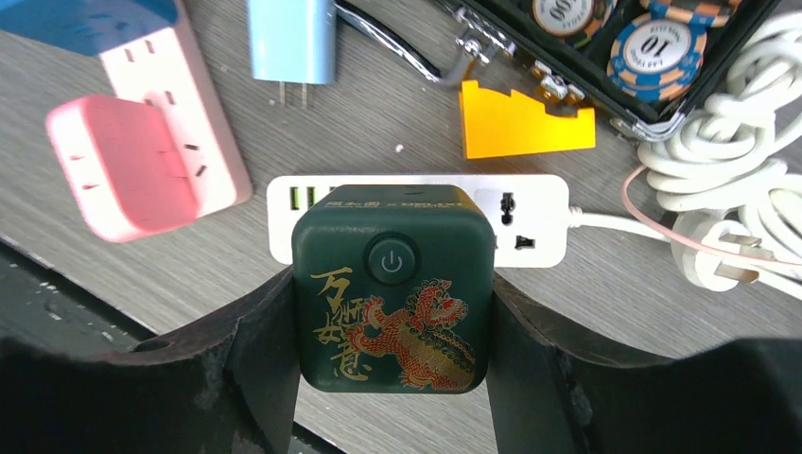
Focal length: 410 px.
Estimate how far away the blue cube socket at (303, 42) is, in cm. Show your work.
Actual size ≈ 4.3 cm
Edge pixels: (251, 42), (335, 42)
Size in pixels = 335 − 251 = 84 px
Depth = focal length × actual size ÷ size in pixels = 410 × 4.3 ÷ 84 = 21.0 cm
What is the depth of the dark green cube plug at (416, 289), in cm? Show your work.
Actual size ≈ 5.4 cm
Edge pixels: (297, 289), (492, 289)
Size in pixels = 492 − 297 = 195 px
Depth = focal length × actual size ÷ size in pixels = 410 × 5.4 ÷ 195 = 11.4 cm
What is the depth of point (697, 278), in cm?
19.8
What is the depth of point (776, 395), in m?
0.034
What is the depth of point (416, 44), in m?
0.231
